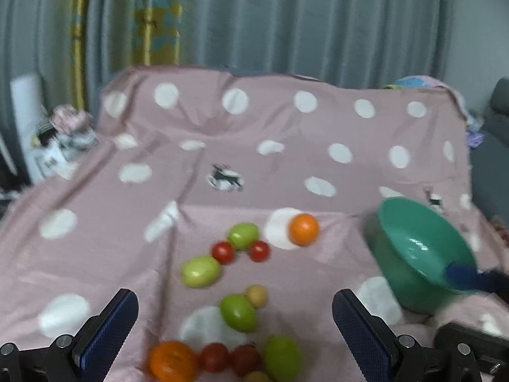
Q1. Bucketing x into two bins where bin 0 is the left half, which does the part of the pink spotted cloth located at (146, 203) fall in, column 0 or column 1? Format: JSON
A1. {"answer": "column 0"}

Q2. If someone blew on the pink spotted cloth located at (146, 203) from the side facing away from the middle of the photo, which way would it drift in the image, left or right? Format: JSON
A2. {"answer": "right"}

